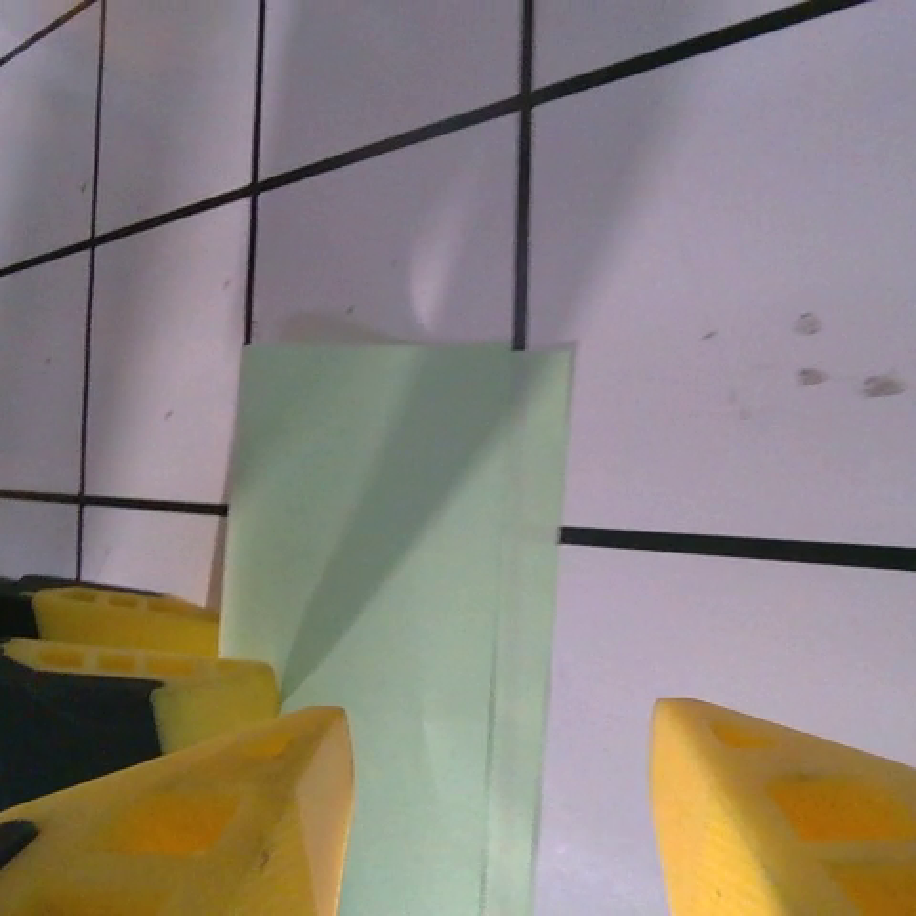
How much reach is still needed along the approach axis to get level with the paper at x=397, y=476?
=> 10 cm in the pointing direction.
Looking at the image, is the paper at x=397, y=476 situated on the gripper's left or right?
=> I'd say left.
